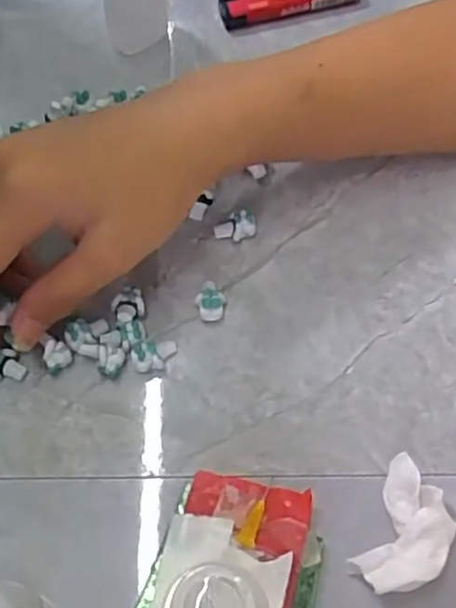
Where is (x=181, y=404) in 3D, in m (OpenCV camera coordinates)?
(-0.020, 0.043, 0.280)

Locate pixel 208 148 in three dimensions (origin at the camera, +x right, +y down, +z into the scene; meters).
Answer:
(-0.008, -0.061, 0.268)

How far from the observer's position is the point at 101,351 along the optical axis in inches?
11.01

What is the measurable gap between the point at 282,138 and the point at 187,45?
128 millimetres

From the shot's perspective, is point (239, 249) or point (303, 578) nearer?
point (303, 578)

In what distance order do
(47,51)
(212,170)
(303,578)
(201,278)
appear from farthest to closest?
(47,51) > (201,278) > (212,170) > (303,578)

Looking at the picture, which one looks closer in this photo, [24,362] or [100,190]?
[100,190]

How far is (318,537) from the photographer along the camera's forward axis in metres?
0.251

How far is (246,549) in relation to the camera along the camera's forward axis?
0.247 m

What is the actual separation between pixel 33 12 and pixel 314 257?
9.13 inches

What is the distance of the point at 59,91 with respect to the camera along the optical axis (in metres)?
0.370

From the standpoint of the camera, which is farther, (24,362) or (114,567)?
(24,362)

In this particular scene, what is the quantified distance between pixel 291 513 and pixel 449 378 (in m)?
0.090

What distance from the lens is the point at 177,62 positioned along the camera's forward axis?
0.380m

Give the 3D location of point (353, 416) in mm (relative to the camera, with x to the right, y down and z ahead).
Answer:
(52, 47, 279)

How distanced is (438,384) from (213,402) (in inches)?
3.72

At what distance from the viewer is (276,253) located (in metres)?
0.318

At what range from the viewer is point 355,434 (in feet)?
0.901

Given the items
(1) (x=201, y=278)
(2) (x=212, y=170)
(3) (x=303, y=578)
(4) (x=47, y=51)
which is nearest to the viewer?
(3) (x=303, y=578)

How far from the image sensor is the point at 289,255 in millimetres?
319

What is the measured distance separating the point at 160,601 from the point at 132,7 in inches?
11.87

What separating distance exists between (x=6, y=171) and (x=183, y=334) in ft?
0.339

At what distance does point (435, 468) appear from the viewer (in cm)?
26.9
